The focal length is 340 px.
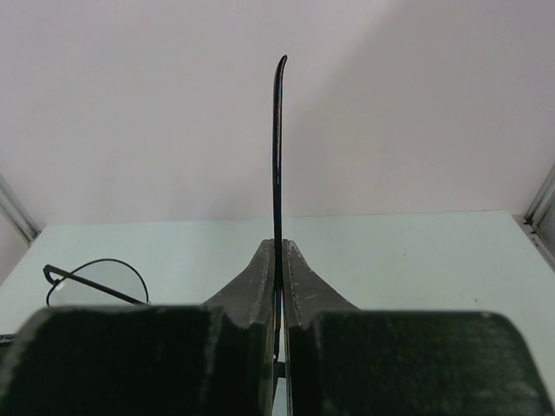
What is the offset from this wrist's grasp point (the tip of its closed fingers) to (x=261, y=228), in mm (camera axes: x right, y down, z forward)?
(-44, 24, 621)

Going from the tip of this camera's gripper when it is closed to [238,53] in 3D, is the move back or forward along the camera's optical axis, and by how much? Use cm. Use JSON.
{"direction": "forward", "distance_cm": 40.9}

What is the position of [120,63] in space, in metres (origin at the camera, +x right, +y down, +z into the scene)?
(-0.274, -0.249, 0.571)

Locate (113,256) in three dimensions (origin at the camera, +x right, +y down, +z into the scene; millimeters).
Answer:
(-363, 101, 728)

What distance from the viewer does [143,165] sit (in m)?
0.70

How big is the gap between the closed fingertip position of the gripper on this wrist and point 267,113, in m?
0.52

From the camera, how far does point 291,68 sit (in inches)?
22.63

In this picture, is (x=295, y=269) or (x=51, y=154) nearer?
(x=295, y=269)

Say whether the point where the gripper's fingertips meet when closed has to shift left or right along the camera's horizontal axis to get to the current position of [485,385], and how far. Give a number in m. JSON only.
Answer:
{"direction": "right", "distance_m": 0.019}

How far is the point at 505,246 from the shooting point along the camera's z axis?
0.69 meters

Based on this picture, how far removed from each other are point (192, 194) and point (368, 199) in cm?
39.2

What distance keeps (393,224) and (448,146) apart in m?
0.20

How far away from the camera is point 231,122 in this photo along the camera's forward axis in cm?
63.9

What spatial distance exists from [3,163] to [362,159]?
746 millimetres

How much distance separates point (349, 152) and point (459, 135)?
21.3 cm

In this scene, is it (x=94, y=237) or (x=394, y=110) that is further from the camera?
(x=94, y=237)

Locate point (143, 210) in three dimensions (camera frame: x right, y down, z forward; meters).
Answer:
(-0.319, 0.000, 0.783)

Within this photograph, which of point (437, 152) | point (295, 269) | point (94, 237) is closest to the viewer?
point (295, 269)

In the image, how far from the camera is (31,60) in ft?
1.86

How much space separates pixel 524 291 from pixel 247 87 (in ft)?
2.03

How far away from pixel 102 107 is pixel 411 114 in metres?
0.57

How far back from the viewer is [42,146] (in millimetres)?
676

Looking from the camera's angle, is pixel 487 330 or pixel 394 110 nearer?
pixel 487 330

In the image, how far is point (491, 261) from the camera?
26.22 inches

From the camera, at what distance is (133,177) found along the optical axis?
72.3 cm

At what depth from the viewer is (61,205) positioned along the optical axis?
0.78 m

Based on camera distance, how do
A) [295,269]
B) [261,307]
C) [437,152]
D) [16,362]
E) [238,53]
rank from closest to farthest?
[16,362] → [261,307] → [295,269] → [238,53] → [437,152]
